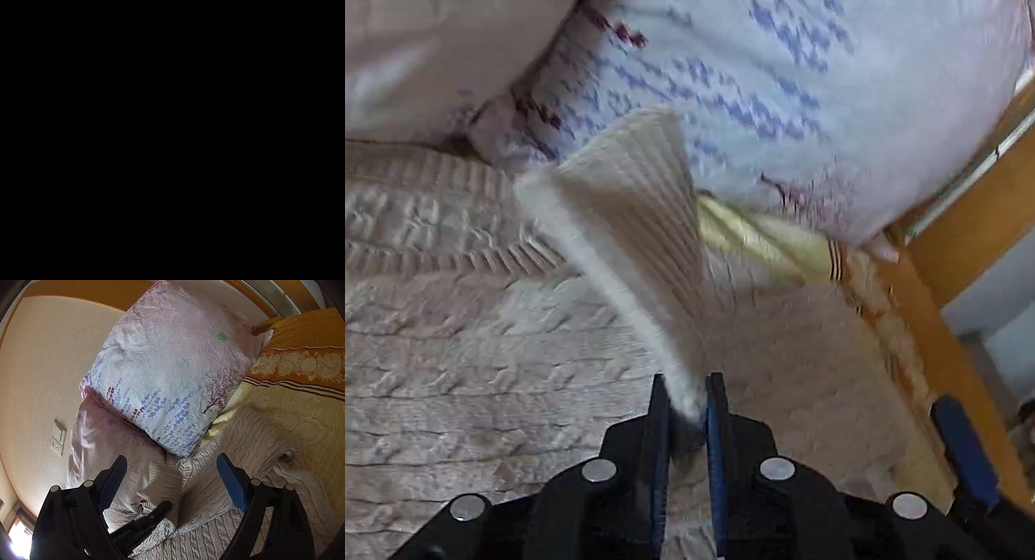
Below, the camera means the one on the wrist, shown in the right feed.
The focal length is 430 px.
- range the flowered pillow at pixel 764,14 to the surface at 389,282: 0.225 m.
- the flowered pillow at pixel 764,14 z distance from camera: 0.188 m.
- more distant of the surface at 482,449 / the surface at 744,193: The surface at 744,193.
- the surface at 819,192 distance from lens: 0.268 m.
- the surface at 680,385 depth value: 0.104 m.
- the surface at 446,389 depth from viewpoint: 0.155 m.
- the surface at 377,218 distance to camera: 0.164 m.
